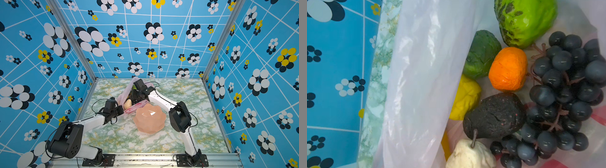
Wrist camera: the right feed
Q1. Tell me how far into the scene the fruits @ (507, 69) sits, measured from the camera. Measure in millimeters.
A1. Maybe 177 mm.

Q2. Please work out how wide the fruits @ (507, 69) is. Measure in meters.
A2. 0.041 m

